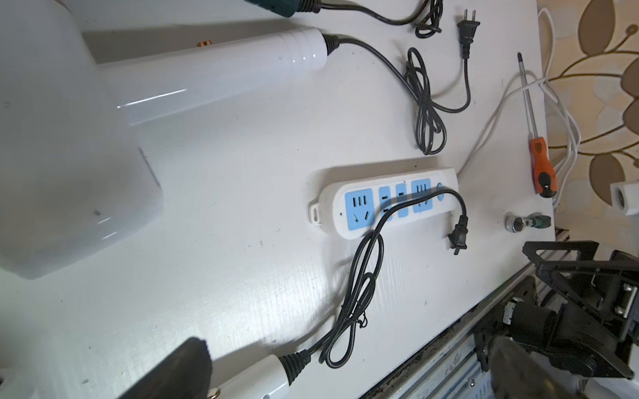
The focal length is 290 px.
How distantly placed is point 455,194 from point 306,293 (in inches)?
8.20

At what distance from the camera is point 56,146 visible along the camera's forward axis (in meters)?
0.14

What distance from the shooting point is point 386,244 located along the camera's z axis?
1.070 ft

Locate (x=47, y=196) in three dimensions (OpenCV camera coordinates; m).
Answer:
(-0.118, -0.001, 0.140)

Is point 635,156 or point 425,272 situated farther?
point 635,156

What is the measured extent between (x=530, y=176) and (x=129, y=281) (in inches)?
24.25

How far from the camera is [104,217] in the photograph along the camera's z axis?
14.8 centimetres

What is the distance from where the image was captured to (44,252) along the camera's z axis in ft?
0.46

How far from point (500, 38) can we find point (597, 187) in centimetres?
38.6

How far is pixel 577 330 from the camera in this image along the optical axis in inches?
14.14

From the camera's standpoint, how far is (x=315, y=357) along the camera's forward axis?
0.930 feet

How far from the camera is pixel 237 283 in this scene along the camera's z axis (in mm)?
243

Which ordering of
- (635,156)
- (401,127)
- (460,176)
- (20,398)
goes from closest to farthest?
1. (20,398)
2. (401,127)
3. (460,176)
4. (635,156)

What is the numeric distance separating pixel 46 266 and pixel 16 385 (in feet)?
0.28

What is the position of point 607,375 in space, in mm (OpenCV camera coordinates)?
(354, 202, 321)

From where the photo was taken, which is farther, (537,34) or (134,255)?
(537,34)

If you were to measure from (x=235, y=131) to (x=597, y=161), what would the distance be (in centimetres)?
72.5

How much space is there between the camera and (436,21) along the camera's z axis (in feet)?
1.13

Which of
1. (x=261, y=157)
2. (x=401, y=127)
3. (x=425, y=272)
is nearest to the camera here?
(x=261, y=157)

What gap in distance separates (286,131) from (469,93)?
294 mm

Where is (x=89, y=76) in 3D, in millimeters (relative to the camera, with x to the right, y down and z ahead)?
(-113, -58, 154)

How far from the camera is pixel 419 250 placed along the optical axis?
1.161ft

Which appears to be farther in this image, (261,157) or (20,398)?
(261,157)
